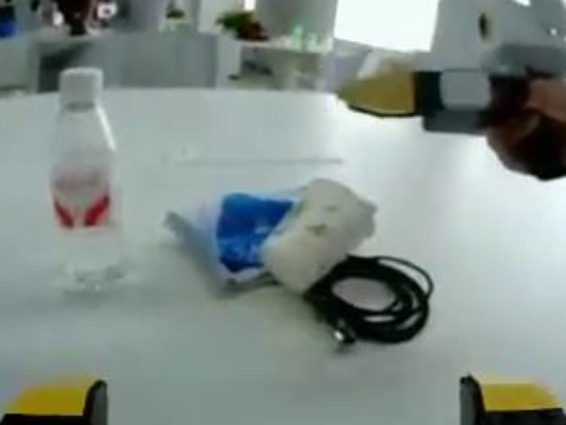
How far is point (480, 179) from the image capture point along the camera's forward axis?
70.3 centimetres

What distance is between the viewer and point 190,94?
1.033 m

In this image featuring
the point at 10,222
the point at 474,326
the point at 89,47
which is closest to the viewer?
the point at 474,326

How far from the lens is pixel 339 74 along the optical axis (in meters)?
3.056

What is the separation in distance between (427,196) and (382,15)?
3.579 m

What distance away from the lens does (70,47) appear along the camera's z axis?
140.7 cm

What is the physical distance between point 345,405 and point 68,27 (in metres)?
1.840

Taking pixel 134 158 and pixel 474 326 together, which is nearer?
pixel 474 326

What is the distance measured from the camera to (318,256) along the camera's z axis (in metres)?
0.311

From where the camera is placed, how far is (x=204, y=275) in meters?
0.349

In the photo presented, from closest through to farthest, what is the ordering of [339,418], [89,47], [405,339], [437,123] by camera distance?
[339,418] < [437,123] < [405,339] < [89,47]

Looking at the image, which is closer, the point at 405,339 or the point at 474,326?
the point at 405,339

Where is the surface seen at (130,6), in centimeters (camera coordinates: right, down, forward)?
(-99.0, -135.4, 223.4)

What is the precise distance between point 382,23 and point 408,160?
3.395 meters

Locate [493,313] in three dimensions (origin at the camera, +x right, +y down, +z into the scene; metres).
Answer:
(0.205, 0.097, 0.342)

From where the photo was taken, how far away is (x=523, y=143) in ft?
0.827

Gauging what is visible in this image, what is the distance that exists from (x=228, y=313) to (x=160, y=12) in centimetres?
258.9

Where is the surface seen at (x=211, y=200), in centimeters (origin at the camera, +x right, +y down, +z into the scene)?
(-8.7, -1.5, 48.4)

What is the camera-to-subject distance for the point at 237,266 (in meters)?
0.345

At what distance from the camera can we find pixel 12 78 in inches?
152.56

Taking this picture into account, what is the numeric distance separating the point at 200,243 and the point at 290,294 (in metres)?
0.093

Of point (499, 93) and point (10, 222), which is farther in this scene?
point (10, 222)

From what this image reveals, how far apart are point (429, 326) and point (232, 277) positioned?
176 mm
